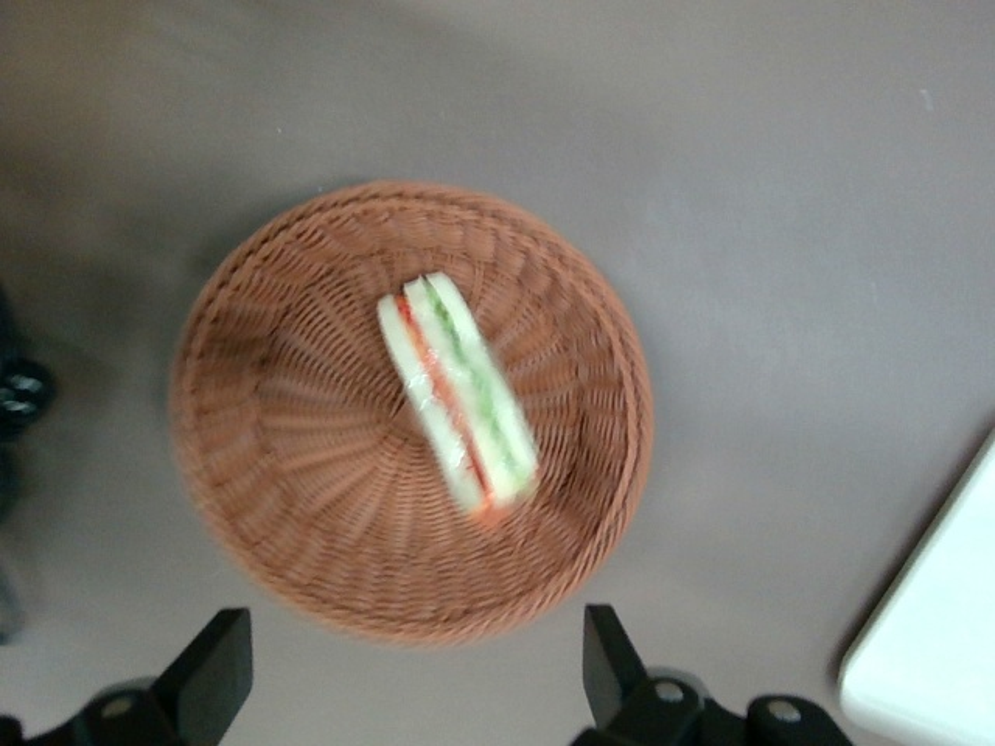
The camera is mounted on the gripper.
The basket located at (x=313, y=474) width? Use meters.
Roughly 0.288 m.

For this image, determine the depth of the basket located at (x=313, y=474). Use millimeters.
Roughly 410 mm.

